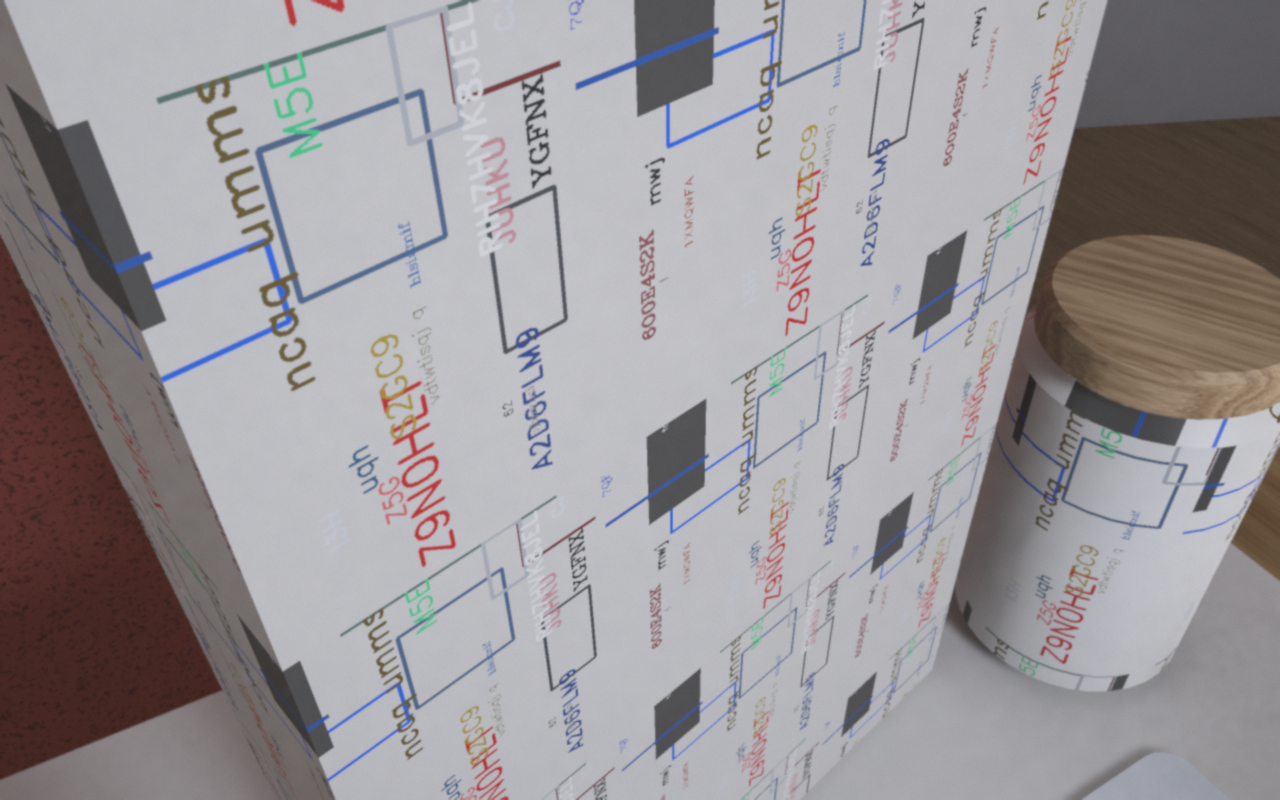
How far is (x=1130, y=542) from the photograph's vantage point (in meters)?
0.28

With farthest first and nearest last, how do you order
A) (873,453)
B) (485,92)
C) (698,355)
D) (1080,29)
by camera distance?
(873,453)
(1080,29)
(698,355)
(485,92)

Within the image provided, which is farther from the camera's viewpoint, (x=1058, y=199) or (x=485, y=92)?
(x=1058, y=199)

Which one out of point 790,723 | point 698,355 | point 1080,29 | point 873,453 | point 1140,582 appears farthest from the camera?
point 1140,582

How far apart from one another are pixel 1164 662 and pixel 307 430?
30.2 cm

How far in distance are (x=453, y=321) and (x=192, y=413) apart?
31 millimetres

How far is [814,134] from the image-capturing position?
0.15 metres

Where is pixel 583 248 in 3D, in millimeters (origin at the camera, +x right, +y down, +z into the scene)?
(-7, -19, 132)

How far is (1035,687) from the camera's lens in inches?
13.19

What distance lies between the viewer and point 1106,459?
0.27 m

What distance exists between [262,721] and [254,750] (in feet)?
0.15

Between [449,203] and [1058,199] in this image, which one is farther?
[1058,199]

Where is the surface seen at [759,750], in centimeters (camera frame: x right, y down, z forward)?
(3.0, 8.8, 26.4)

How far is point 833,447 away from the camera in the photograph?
0.21 m

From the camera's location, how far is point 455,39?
0.10 metres

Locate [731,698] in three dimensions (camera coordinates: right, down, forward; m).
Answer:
(0.021, 0.067, 0.235)

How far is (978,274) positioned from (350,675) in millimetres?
149

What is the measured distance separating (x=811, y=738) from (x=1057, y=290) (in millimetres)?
138

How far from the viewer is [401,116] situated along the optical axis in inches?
4.13

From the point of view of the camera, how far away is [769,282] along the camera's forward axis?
166 millimetres

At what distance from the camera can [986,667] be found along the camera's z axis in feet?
1.12

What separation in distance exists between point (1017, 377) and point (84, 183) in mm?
254

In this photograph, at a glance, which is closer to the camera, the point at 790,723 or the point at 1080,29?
the point at 1080,29
